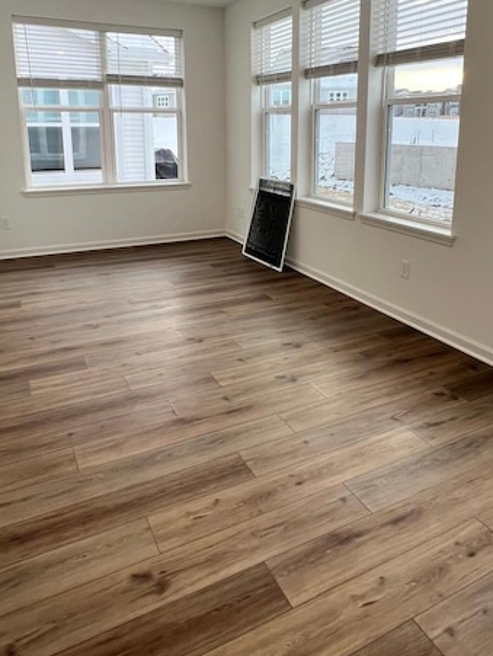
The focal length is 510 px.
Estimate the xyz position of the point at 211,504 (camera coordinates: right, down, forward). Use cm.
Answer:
(-13, 61, 206)

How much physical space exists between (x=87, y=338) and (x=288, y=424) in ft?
5.17

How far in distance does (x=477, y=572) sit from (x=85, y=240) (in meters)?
4.83

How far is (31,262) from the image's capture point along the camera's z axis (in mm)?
5133

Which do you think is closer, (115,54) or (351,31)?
(351,31)

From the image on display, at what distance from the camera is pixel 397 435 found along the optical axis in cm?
243

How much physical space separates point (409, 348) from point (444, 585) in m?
1.72

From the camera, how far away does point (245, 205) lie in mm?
5614

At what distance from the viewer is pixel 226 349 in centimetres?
326

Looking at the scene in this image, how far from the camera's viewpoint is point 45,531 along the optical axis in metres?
1.96

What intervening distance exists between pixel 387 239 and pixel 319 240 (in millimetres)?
904

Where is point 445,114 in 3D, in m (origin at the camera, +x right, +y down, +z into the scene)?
(1.27, -1.36, 3.02)

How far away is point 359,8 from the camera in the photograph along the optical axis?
3356 millimetres

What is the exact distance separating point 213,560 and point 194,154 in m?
4.73

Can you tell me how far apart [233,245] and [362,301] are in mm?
2215

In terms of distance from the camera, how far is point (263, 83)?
482 centimetres

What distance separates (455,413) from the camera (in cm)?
258

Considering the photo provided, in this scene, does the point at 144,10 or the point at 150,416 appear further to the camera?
the point at 144,10

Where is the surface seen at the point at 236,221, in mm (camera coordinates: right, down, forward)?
(-118, -1286, 5901)

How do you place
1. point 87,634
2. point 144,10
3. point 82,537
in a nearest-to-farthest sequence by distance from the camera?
point 87,634 < point 82,537 < point 144,10

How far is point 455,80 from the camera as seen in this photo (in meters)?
2.88

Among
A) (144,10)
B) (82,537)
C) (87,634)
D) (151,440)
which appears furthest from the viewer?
(144,10)

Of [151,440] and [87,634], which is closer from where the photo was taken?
[87,634]
